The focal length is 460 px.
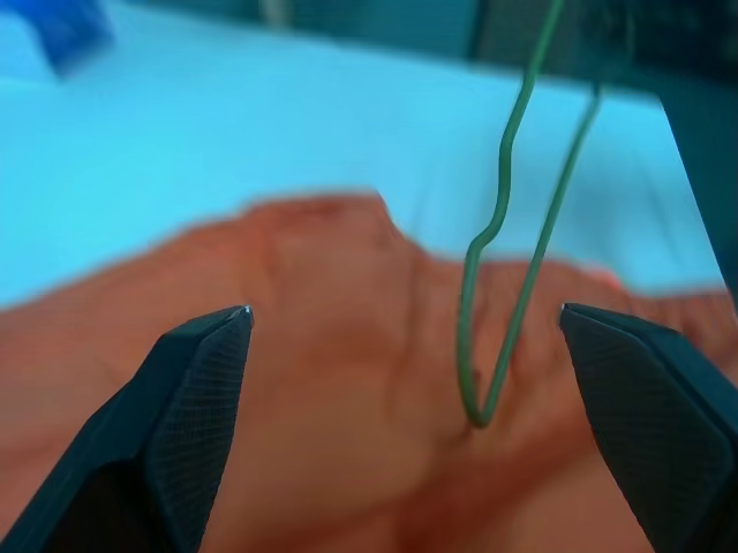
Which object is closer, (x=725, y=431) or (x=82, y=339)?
(x=725, y=431)

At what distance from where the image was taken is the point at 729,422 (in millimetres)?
59

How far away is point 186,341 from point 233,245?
0.181 metres

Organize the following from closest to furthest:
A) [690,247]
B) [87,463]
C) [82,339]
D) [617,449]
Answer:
[87,463], [617,449], [82,339], [690,247]

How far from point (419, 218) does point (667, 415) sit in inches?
9.98

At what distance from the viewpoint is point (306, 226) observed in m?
0.260

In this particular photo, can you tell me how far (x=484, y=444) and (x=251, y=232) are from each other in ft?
0.542

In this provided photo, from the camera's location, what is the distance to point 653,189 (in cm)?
35.8

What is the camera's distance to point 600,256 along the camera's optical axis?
302mm

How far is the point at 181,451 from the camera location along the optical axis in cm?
6.6

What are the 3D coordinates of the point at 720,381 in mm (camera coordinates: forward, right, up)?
(67, 52, -16)

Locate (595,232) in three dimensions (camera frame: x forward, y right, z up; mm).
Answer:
(318, 159, 32)

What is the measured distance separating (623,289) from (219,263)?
0.748 feet

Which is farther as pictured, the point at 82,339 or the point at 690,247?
the point at 690,247

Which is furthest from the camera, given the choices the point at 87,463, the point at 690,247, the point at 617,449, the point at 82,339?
the point at 690,247

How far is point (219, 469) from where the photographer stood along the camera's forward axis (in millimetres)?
82

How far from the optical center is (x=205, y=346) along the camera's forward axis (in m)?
0.077

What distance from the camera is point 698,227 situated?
1.092ft

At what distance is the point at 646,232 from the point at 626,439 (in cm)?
29.8

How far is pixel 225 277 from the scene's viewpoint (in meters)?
0.234

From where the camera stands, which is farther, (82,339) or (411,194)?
(411,194)

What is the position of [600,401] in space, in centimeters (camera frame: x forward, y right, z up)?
(8.7, 4.4, -2.4)
